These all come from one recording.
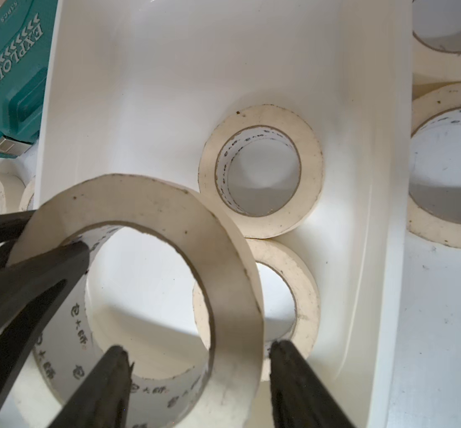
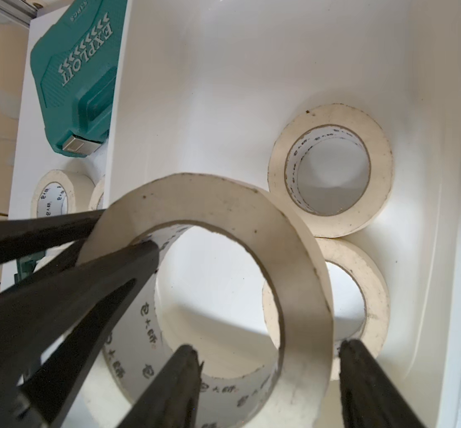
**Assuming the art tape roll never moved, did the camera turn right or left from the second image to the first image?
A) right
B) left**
A) right

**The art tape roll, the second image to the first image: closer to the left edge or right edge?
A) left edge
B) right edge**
A) left edge

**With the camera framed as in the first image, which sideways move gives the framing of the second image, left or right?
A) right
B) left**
B) left

